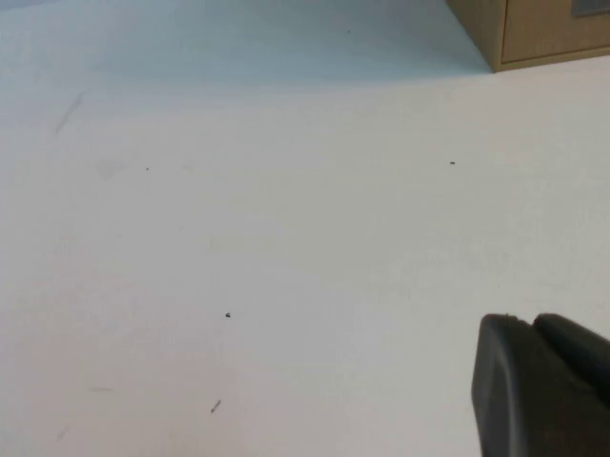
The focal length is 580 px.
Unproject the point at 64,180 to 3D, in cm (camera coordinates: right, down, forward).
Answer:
(-14.1, -3.1, 33.9)

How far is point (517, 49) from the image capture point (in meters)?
0.348

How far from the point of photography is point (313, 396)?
214mm

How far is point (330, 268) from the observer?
26.0 centimetres

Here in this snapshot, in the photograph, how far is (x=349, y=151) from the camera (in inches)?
12.69

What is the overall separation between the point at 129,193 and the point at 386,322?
0.167 meters

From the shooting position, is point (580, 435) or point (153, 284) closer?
point (580, 435)

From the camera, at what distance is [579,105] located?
1.065 feet

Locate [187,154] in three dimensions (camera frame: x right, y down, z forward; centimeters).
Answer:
(-7.1, -4.7, 34.2)

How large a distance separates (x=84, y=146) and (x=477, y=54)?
257 mm

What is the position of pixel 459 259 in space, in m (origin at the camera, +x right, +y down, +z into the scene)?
(0.067, 0.011, 0.253)

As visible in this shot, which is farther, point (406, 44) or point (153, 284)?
point (406, 44)

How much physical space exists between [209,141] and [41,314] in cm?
14.0

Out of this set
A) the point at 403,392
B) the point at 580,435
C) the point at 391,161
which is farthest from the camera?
the point at 391,161

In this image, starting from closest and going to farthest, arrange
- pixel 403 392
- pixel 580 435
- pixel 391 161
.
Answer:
pixel 580 435 → pixel 403 392 → pixel 391 161

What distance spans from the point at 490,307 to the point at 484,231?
0.044m

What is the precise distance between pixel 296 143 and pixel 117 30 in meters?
0.255

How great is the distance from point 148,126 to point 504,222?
22.9cm

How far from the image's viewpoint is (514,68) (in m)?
0.357

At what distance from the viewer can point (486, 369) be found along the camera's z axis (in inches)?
4.32

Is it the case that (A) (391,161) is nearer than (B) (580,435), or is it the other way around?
(B) (580,435)

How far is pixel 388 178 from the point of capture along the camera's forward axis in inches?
11.83

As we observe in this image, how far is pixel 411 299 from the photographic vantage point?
0.789 feet
